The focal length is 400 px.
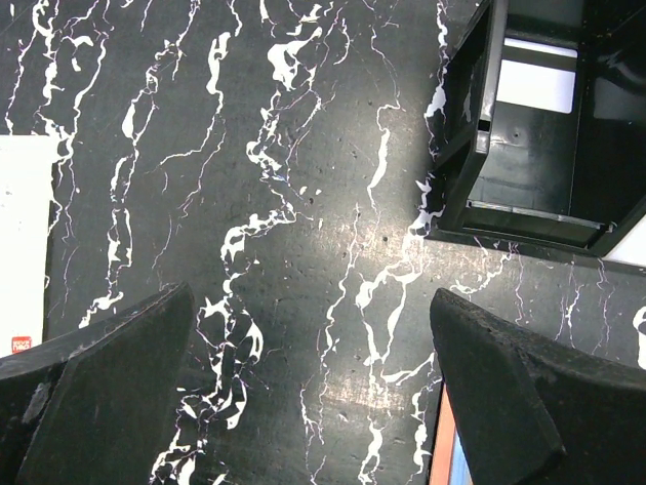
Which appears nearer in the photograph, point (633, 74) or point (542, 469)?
point (542, 469)

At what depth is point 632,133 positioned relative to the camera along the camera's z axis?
0.890 ft

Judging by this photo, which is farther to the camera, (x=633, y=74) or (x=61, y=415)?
(x=633, y=74)

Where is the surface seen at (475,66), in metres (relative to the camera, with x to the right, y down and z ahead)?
(0.106, -0.123, 0.282)

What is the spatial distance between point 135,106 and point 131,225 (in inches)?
3.71

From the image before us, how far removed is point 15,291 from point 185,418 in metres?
0.16

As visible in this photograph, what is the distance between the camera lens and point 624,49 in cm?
28.6

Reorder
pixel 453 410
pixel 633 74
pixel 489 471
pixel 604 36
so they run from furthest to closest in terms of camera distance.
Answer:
pixel 604 36 > pixel 633 74 > pixel 453 410 > pixel 489 471

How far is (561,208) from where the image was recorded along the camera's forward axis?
0.31m

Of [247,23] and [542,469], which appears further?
[247,23]

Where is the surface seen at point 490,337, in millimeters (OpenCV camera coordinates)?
(41, 23, 99)

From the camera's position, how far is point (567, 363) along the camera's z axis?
0.08 m

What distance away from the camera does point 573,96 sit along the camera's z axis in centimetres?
31.9

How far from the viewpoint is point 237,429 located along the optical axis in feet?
0.95

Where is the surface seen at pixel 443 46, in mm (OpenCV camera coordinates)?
(97, -157, 324)

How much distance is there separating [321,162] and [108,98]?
17.5cm

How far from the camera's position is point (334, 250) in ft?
1.00

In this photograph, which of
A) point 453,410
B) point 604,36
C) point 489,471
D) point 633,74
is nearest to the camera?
point 489,471

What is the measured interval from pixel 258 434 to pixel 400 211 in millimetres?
196

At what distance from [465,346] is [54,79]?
0.36 m

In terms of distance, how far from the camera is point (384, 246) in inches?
12.08

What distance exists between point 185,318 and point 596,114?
326mm

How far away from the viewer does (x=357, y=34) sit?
1.062 feet
